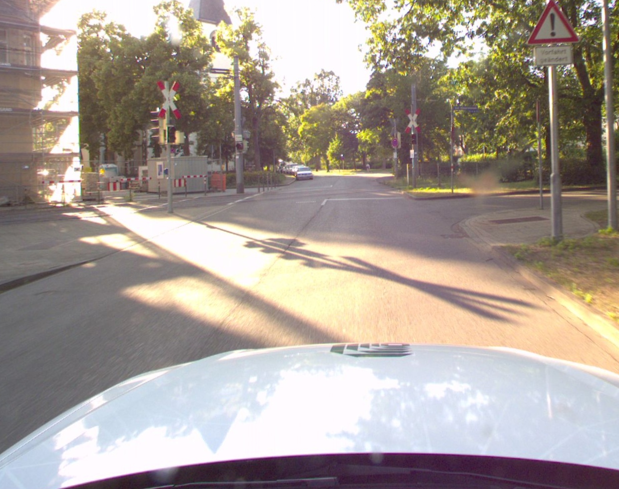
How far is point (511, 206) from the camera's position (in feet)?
47.5

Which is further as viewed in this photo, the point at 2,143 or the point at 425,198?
the point at 2,143

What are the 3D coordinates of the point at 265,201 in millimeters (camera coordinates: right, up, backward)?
(-1783, 1926, -21327)

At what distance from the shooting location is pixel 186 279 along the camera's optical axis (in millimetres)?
7233

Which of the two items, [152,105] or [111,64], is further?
[111,64]

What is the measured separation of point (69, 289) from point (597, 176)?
19.6m

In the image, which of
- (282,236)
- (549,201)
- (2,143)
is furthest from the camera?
(2,143)

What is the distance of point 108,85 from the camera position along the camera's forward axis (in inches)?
1893

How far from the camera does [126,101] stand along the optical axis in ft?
145

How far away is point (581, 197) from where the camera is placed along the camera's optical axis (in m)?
15.4

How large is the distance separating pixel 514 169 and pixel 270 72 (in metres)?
29.7

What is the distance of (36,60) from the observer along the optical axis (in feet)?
81.5

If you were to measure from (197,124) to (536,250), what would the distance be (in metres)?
38.9

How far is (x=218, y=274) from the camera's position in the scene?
7.54 m

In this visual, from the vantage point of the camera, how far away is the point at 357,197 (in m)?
21.6

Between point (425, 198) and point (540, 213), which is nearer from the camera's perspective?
point (540, 213)

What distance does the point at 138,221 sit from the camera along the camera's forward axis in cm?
1544

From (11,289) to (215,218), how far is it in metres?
8.14

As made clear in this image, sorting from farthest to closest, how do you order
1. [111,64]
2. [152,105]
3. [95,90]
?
1. [95,90]
2. [111,64]
3. [152,105]

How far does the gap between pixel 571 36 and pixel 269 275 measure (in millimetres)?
6018

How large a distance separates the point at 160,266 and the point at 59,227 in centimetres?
751

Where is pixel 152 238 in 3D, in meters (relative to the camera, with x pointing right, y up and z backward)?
(-3.56, 0.22, -11.88)

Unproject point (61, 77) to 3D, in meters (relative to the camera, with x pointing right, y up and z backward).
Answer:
(-12.08, 8.22, -24.38)
